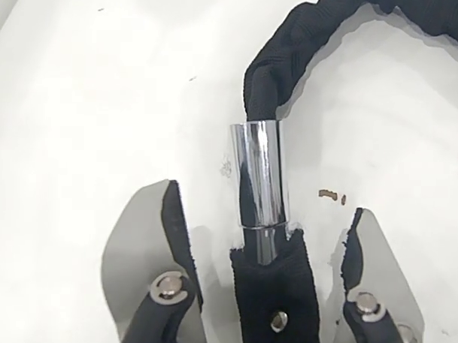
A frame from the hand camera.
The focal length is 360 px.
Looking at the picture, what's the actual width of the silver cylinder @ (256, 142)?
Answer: 1.6 centimeters
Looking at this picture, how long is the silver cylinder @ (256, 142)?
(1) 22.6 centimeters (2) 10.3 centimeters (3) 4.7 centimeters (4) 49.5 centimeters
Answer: 3
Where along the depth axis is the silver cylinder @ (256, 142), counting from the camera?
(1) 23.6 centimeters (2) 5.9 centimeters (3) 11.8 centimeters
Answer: 3
